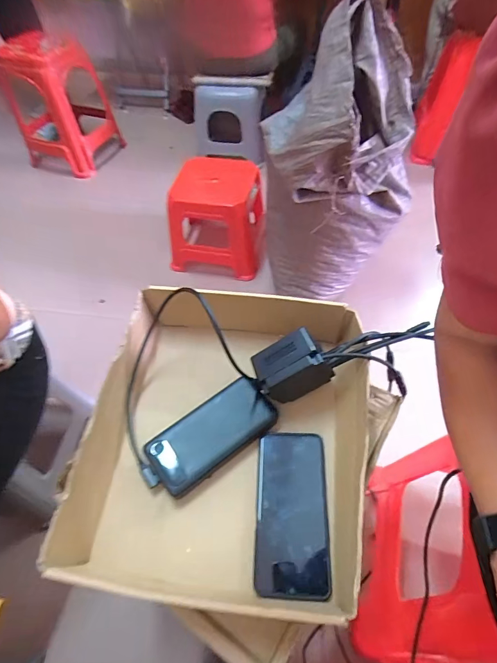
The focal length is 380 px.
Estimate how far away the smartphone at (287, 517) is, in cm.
41.4
